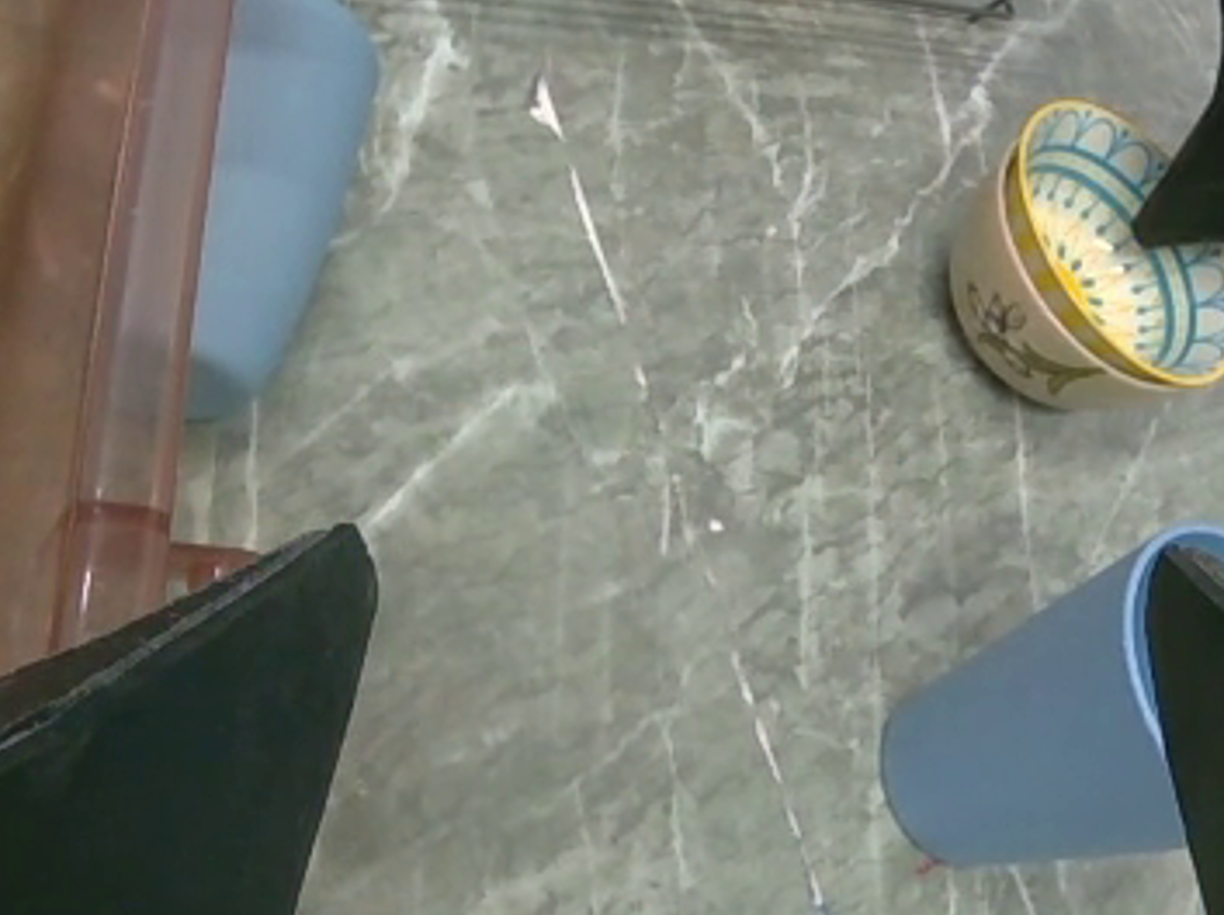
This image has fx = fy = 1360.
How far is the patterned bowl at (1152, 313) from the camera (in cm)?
52.4
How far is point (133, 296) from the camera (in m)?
0.206
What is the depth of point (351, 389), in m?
0.398
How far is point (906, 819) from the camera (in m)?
0.437
